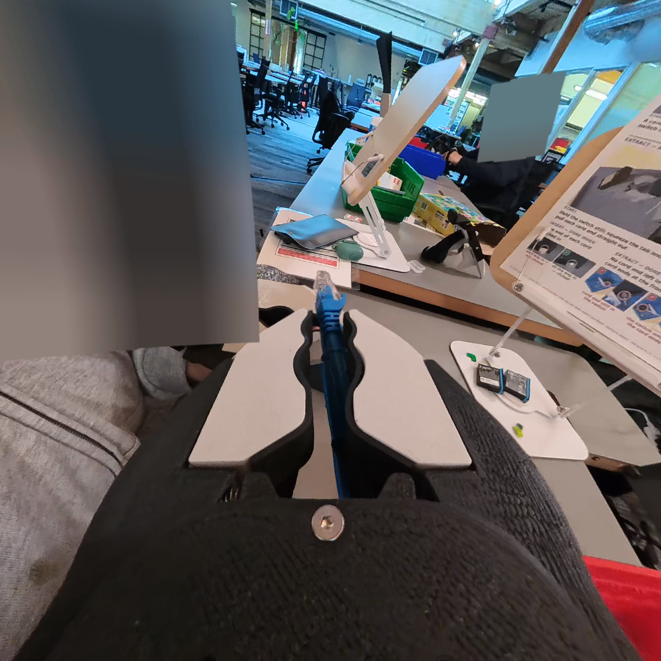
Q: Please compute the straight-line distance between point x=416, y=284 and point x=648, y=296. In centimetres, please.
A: 32.8 cm
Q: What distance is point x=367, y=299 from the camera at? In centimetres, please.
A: 59.1 cm
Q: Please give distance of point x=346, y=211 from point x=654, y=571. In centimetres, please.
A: 82.6 cm
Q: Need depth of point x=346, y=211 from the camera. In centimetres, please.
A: 81.0 cm
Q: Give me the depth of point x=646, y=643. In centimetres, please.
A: 26.1 cm
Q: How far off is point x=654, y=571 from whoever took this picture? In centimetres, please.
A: 22.0 cm
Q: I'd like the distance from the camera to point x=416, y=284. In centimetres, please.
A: 58.7 cm
